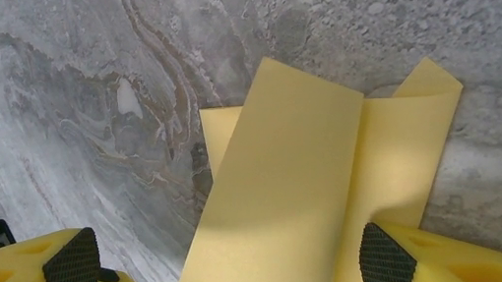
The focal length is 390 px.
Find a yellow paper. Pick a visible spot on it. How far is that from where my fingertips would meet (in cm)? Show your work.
Where the fingertips would meet: pixel (230, 244), depth ≈ 9.3 cm
Yellow paper: pixel (258, 272), depth ≈ 9.3 cm
Ahead = object depth − fingertip depth = 9.3 − 9.3 = 0.0 cm
Right of the fingertips ≈ 0.7 cm
Down from the fingertips ≈ 0.7 cm
Total distance = √(ahead² + right² + down²) = √(0.0² + 0.7² + 0.7²) = 1.0 cm
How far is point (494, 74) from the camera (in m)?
0.07
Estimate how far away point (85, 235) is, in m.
0.09
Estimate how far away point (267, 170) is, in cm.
9.2
